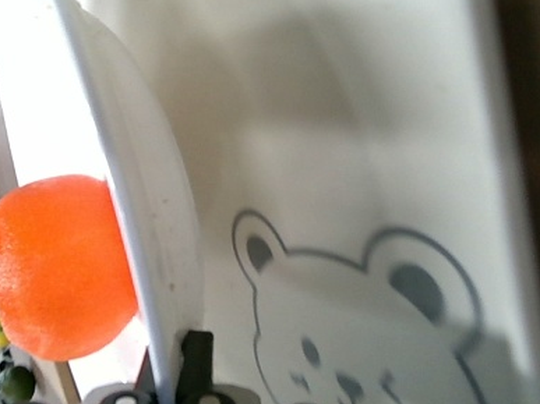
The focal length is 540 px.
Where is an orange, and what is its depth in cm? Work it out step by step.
Position in the image: (53, 255)
Opposite edges: (36, 183), (79, 356)
Span in pixels = √((79 − 36)² + (356 − 183)²) = 178 px
Real span ≈ 6.4 cm
Depth = focal length × real span / span in pixels = 540 × 6.4 / 178 = 19.4 cm
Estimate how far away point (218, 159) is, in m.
0.200
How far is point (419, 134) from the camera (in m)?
0.122
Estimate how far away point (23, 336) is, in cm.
18.5
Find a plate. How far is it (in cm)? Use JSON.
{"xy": [122, 134], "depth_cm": 12.2}
